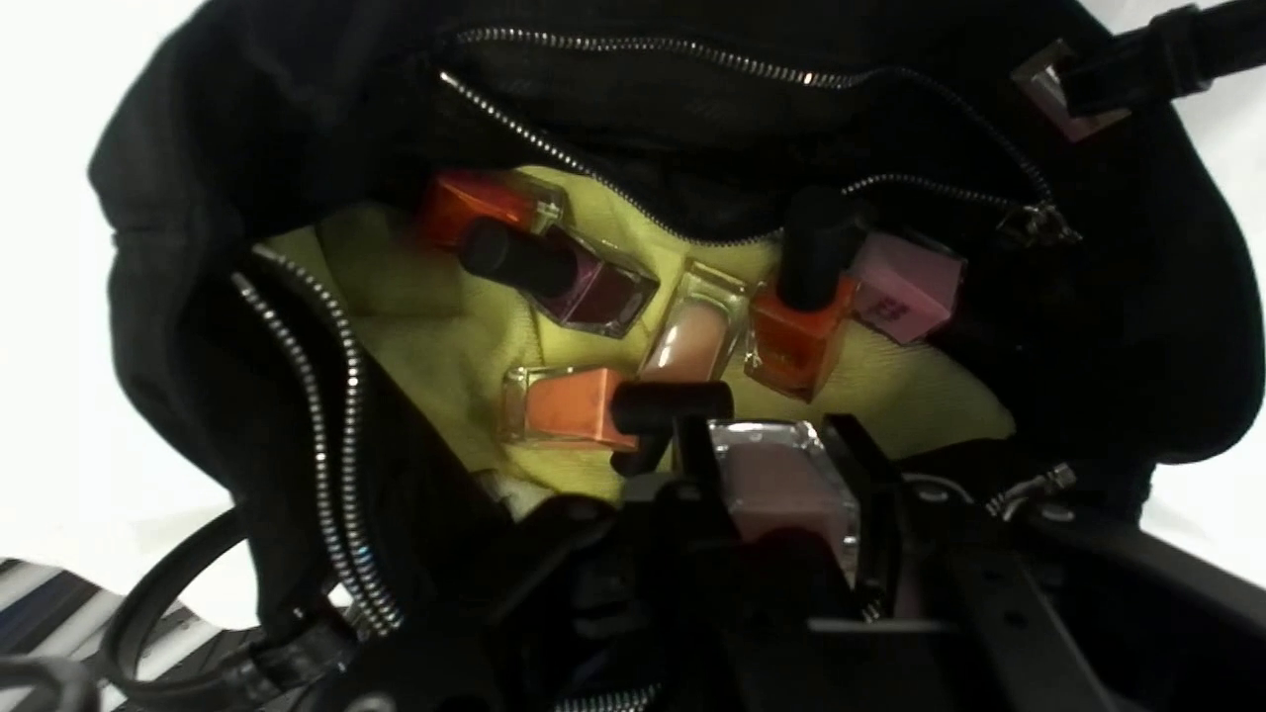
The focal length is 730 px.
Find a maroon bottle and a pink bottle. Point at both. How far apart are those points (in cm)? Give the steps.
Maroon bottle: pixel (590, 288), depth ≈ 22.7 cm
Pink bottle: pixel (907, 275), depth ≈ 23.1 cm
Offset across the image ≈ 10.0 cm
Depth offset = 23.1 - 22.7 = 0.4 cm
Straight-line distance = sqrt(offset across the image^2 + depth offset^2) = sqrt(10.0^2 + 0.4^2) = 10.0 cm
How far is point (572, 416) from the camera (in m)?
0.24
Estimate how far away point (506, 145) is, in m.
0.21
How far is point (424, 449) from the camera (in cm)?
20.7
